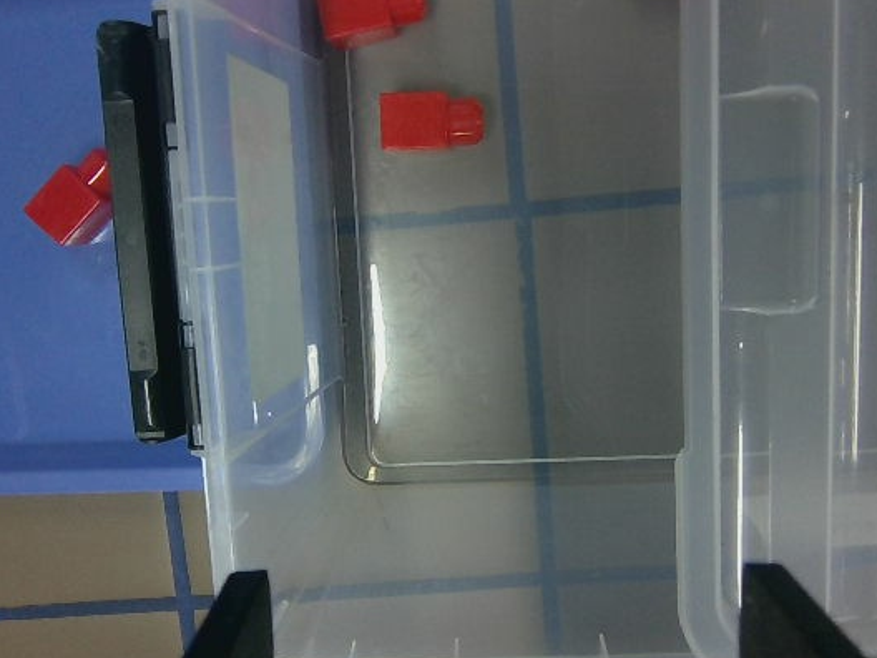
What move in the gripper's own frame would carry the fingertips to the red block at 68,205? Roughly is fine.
left: 9 in, up: 3 in and forward: 11 in
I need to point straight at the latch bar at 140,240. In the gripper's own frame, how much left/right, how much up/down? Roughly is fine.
left: 5 in and up: 3 in
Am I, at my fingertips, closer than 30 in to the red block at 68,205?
yes
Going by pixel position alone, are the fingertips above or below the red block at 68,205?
below
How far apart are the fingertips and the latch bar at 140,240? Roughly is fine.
around 9 in
